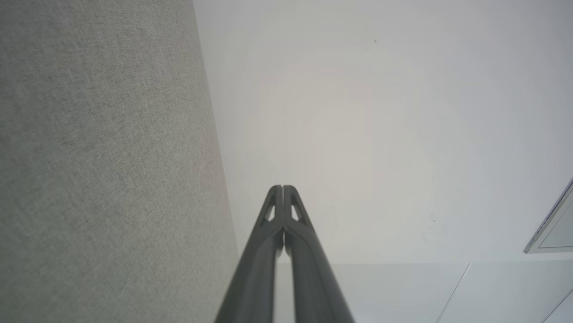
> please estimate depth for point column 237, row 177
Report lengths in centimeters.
63.0 cm
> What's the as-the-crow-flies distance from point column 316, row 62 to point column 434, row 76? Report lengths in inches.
10.0 in
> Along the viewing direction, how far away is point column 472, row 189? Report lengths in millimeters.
575 mm
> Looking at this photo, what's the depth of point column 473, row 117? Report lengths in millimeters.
491 mm
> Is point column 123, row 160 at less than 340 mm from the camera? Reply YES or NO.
YES
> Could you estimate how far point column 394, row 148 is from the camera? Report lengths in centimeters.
55.3 cm
